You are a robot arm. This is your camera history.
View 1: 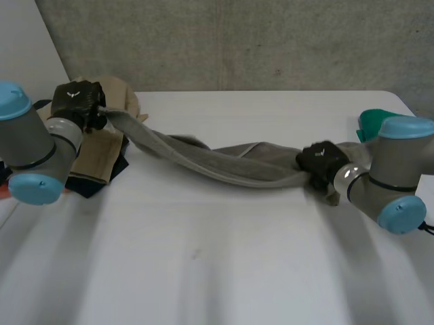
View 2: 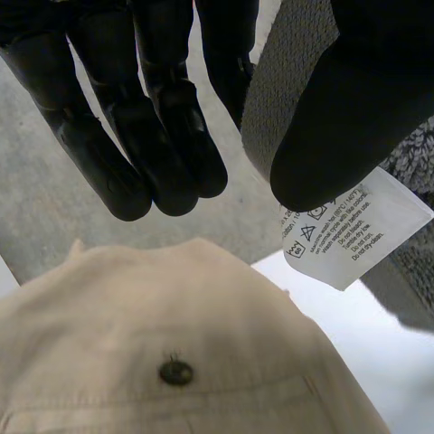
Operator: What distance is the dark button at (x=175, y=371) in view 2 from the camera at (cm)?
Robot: 16.7 cm.
